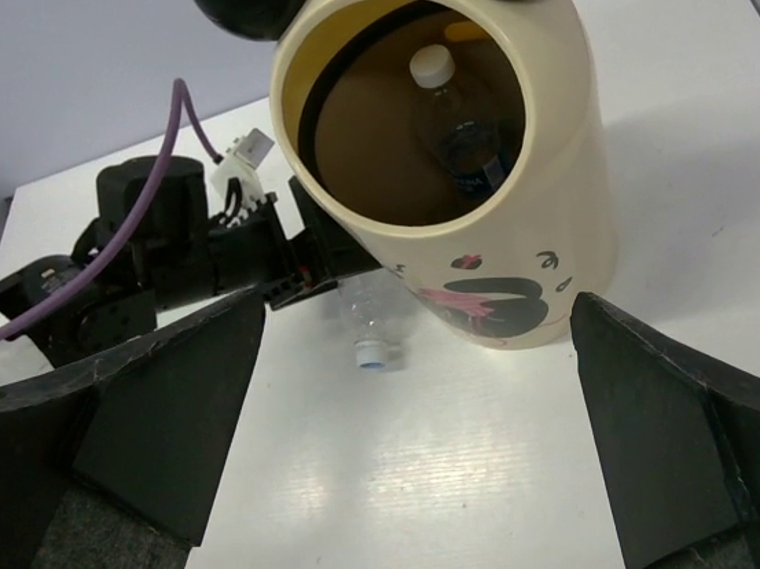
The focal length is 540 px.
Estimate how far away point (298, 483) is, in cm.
51.7
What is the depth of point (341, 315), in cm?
57.7
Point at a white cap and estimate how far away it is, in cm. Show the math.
Location: (430, 66)
Edge pixels: (411, 73), (453, 60)
Span in pixels = sqrt((453 - 411)^2 + (73 - 60)^2) = 44 px
True span ≈ 3.2 cm
Depth = focal length * true span / span in pixels = 540 * 3.2 / 44 = 39.3 cm
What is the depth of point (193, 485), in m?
0.109
